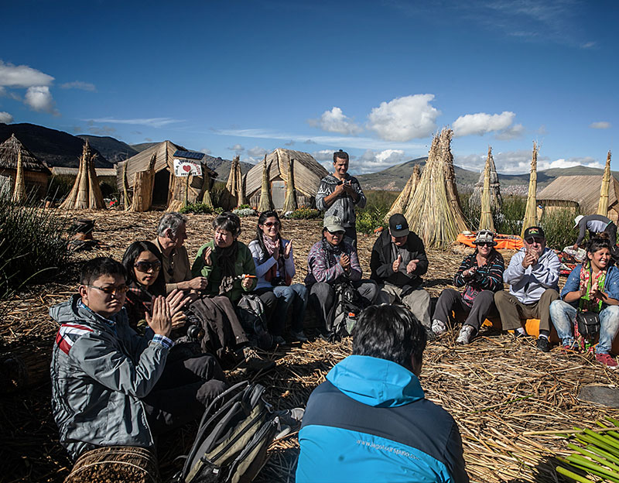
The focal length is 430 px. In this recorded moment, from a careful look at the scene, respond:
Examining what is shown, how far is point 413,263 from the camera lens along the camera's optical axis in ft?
16.7

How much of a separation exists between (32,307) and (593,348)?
556cm

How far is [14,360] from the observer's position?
290 centimetres

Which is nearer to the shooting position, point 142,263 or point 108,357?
point 108,357

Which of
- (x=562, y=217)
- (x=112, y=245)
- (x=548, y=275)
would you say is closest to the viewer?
(x=548, y=275)

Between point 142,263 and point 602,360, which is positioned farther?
point 602,360

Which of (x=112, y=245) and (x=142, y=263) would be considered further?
(x=112, y=245)

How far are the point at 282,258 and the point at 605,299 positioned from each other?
3.21m

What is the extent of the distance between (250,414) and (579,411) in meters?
2.50

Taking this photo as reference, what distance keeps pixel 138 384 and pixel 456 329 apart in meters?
3.58

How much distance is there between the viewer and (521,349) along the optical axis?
428cm

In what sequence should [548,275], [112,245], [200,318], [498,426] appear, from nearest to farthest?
[498,426] < [200,318] < [548,275] < [112,245]

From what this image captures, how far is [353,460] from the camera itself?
1406 millimetres

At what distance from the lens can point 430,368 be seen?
3.87 m

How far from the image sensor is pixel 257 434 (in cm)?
219

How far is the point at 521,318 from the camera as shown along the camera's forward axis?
466 cm

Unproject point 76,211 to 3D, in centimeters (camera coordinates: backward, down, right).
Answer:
(-1177, -82, -638)

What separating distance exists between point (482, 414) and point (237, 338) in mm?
2065

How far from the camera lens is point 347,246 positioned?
4992 mm

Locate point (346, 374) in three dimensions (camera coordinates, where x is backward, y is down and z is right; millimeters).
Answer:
(-1544, 478, 132)

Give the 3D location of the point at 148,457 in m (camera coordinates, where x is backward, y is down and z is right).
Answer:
(-2.13, 1.07, -0.80)

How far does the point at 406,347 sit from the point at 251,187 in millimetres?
17236

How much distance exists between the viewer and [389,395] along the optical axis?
4.77 feet
